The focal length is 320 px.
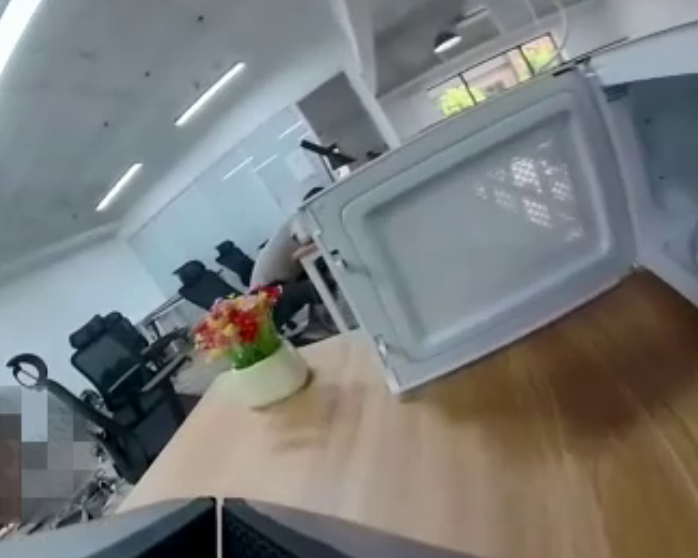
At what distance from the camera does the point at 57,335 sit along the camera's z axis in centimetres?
352.3

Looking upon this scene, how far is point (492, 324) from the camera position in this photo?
1.269ft

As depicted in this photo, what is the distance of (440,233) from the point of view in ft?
1.176

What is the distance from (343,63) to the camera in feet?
15.926

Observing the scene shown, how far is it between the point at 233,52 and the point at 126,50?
6.049 ft

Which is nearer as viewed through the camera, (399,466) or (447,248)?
(399,466)

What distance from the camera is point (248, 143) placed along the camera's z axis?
5058 millimetres

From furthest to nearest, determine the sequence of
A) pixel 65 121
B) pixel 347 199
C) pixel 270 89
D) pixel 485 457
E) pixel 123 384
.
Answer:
1. pixel 270 89
2. pixel 65 121
3. pixel 123 384
4. pixel 347 199
5. pixel 485 457

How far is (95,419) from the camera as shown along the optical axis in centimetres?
96.9

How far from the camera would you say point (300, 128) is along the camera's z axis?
5025 mm

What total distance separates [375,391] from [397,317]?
0.122 m

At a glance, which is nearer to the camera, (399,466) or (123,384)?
(399,466)

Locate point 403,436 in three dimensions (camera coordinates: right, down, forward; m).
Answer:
(0.067, 0.164, 0.338)

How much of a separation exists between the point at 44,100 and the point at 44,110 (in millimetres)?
192

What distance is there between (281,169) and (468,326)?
5236mm

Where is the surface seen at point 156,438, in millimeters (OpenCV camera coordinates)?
(-845, 725, 1175)

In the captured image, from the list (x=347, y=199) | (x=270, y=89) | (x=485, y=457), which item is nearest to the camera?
(x=485, y=457)

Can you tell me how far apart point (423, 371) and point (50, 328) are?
17.935ft

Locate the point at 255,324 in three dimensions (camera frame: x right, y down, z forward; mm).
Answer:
(-130, 63, 448)

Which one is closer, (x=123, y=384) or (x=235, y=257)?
(x=123, y=384)

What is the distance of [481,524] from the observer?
0.216 meters

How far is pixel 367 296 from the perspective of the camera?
14.22 inches

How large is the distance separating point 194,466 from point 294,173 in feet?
17.051
